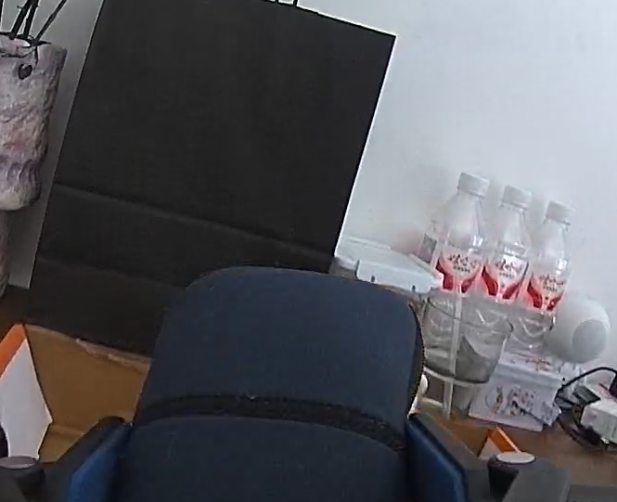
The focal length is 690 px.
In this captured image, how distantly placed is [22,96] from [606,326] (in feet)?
2.218

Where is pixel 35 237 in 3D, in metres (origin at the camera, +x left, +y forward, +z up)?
(0.258, 0.621, 0.014)

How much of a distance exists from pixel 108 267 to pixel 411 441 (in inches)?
19.11

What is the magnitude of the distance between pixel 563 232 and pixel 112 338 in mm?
511

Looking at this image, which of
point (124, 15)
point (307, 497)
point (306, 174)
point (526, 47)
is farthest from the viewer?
point (526, 47)

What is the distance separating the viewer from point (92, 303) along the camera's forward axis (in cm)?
58.1

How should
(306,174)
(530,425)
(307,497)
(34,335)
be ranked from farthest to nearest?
(530,425), (306,174), (34,335), (307,497)

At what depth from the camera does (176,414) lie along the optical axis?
130 millimetres

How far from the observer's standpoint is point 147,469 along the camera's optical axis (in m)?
0.121

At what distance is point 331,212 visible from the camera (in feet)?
1.998

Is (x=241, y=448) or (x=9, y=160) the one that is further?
(x=9, y=160)

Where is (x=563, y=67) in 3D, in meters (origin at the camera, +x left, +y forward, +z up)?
(-0.300, 0.753, 0.214)

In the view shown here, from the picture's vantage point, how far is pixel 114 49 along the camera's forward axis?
21.46 inches

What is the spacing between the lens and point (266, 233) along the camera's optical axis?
603mm

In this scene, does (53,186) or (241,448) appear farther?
(53,186)

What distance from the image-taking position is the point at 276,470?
12.0 centimetres

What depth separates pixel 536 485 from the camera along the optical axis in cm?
9.4

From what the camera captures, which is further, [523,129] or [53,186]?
[523,129]

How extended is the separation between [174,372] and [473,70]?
66.4 centimetres

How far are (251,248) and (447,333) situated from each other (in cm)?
20.8

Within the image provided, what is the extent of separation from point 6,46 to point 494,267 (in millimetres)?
536

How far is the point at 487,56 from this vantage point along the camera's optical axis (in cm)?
72.9

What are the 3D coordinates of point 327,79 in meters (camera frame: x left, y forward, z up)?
(-0.018, 0.584, 0.148)
